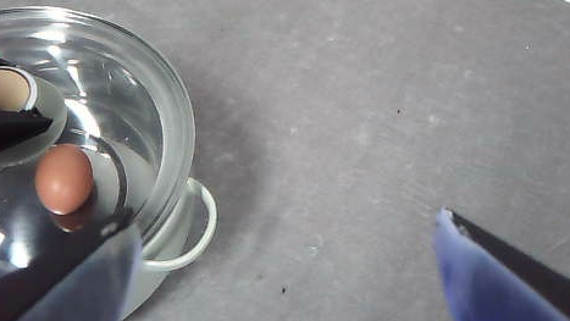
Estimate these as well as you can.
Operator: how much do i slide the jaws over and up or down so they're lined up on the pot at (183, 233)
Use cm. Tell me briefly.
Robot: Slide 8.2 centimeters to the left and 16.9 centimeters down.
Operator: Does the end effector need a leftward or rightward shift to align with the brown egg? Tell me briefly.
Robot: Left, as far as I can tell.
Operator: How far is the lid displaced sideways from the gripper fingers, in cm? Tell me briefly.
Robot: Something like 14.3 centimeters to the left.
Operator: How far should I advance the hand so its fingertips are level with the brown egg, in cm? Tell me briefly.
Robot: 26.8 centimeters forward.
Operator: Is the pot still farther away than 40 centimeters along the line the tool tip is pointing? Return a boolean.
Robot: false
